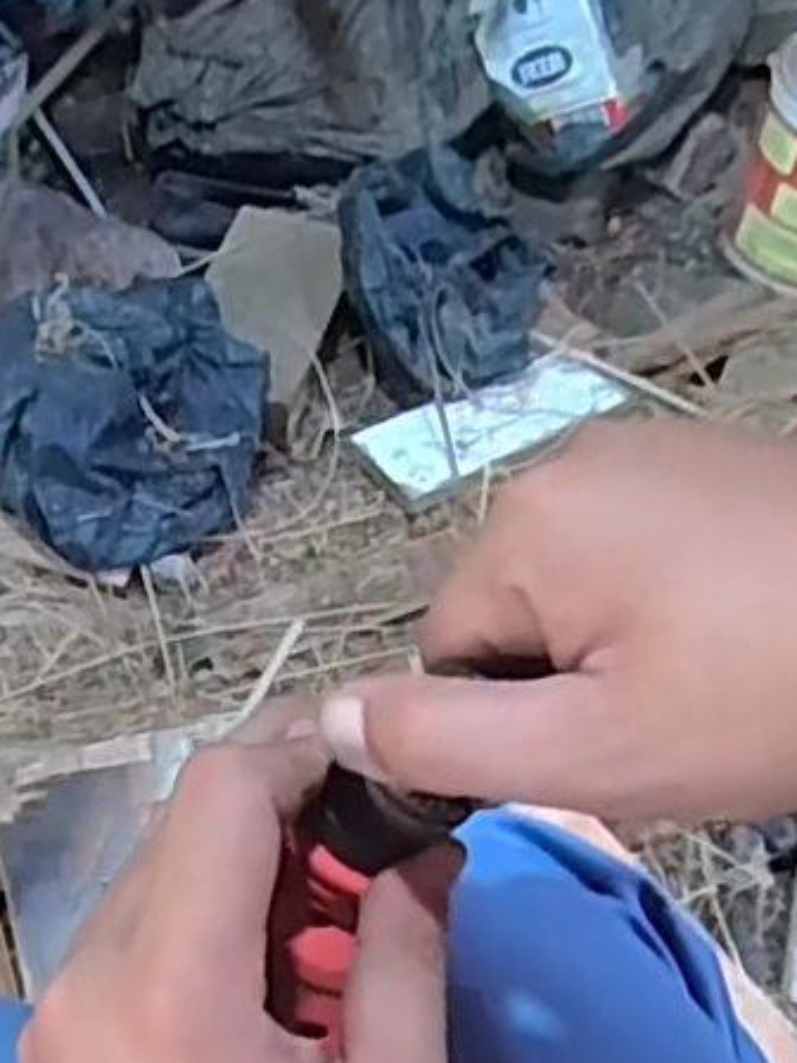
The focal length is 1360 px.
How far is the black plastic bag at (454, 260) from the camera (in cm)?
118.1
